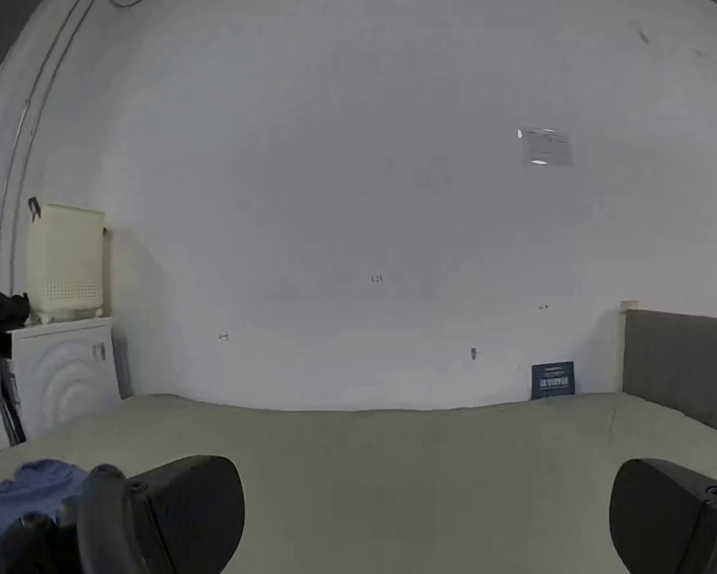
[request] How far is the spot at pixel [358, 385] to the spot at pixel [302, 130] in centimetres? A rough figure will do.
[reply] 101 cm
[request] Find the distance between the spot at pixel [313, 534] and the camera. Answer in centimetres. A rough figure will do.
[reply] 47 cm
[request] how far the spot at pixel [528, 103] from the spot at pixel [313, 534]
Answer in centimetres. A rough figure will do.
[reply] 154 cm
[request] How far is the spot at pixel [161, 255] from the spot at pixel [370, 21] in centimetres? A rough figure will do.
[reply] 140 cm
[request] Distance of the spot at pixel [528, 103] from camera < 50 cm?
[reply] No
